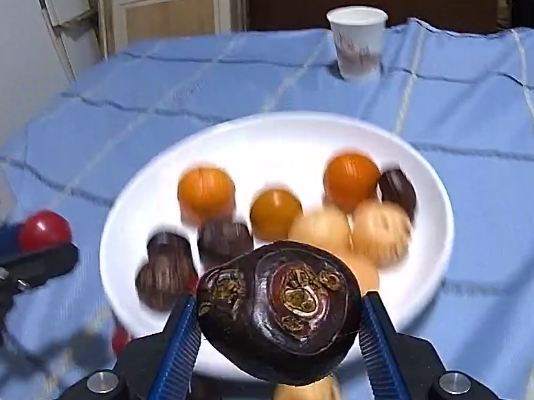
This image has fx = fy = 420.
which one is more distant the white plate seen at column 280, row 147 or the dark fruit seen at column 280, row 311 I think the white plate.
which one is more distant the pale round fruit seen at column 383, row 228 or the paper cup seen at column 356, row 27 I think the paper cup.
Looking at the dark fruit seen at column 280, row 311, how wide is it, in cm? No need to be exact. It's about 4 centimeters across.
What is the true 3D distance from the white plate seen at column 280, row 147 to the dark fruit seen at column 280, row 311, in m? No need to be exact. Just about 0.30 meters.
